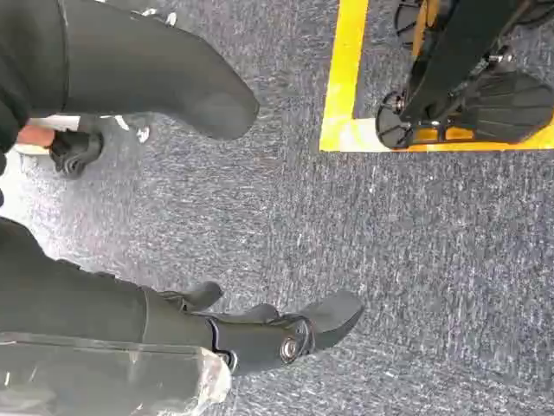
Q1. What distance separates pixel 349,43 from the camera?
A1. ~30.5 in

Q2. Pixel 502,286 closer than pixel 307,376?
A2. yes

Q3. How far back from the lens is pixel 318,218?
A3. ~30.2 in

